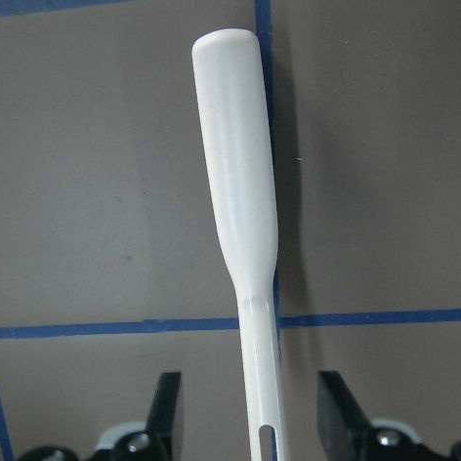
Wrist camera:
Lining the jaws up with the brush handle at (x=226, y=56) requires a translation of 0.007 m to the left and 0.147 m up.
The approach depth from the fingertips to the brush handle is about 0.098 m.
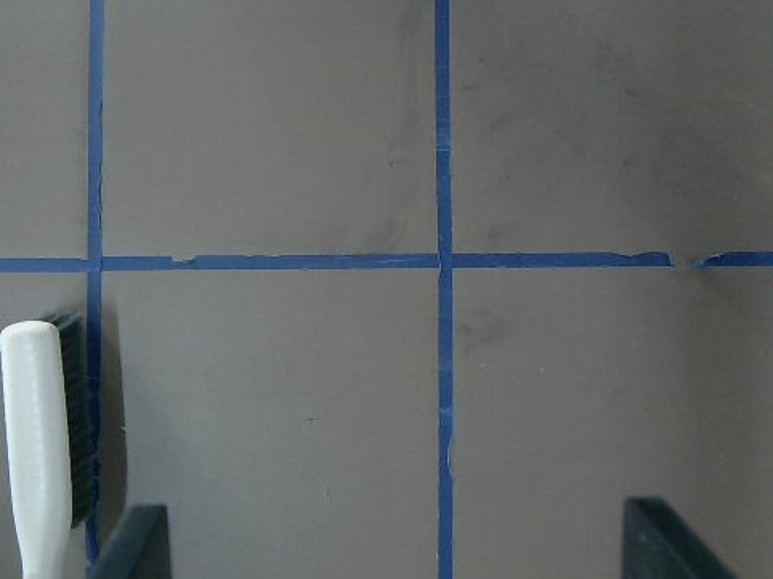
The approach depth from the fingertips to the brush handle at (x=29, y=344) is about 0.301 m.
